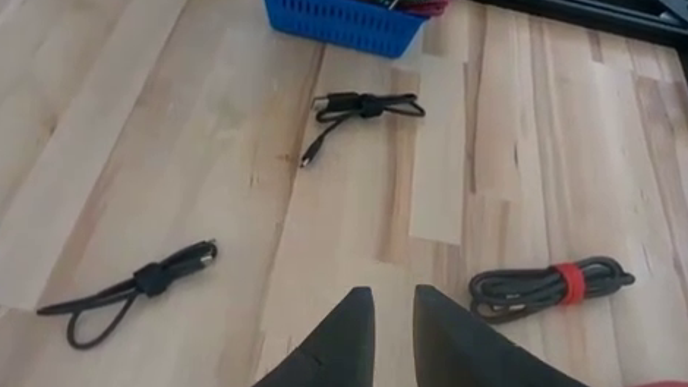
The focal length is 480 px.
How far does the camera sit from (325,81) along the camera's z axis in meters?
0.43

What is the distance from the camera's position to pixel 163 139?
37.4cm

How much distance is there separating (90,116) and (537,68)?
1.370 feet

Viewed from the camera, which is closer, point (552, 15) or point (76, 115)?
point (76, 115)

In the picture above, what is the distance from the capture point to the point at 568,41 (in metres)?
0.52

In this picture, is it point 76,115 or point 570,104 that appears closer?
point 76,115

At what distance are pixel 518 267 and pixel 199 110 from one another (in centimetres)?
28.3

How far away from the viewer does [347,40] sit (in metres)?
0.45

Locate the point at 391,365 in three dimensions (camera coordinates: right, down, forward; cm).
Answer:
(3.1, 11.3, 30.3)

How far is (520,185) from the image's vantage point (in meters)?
0.40

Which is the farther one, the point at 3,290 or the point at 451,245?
the point at 451,245

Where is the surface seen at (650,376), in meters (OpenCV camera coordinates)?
(0.220, 0.130, 0.325)

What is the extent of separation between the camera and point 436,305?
0.09m

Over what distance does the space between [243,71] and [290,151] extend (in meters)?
0.10

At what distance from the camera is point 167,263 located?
12.09 inches

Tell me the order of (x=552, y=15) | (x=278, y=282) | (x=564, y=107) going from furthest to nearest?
(x=552, y=15) > (x=564, y=107) > (x=278, y=282)

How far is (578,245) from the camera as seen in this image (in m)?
0.38

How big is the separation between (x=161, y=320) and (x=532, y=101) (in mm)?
378

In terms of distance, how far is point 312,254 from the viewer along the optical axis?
339 mm

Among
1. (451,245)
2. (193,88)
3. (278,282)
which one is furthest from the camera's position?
(193,88)

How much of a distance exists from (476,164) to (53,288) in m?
0.33

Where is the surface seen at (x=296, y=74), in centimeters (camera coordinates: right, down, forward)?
(-4.2, -10.6, 43.3)

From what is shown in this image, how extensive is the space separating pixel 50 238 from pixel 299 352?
313 millimetres
